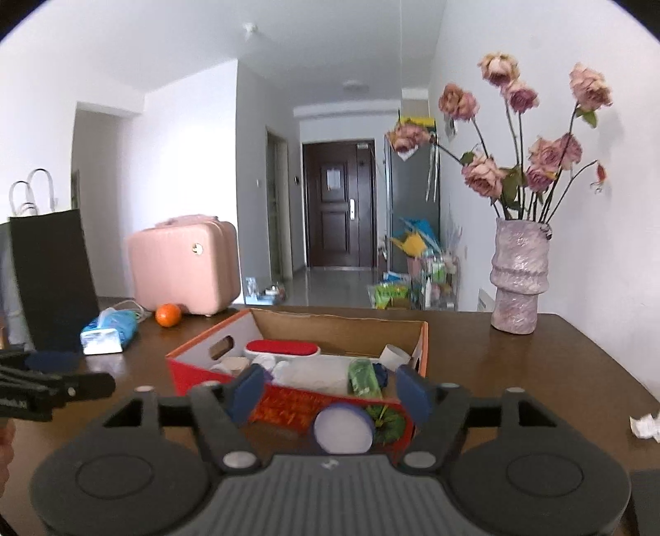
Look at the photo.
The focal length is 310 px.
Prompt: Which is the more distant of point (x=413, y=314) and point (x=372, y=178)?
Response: Point (x=372, y=178)

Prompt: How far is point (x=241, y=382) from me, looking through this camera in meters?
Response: ~0.104 m

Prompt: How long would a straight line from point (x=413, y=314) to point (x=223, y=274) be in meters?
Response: ~0.470 m

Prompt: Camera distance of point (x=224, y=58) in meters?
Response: ~2.270 m

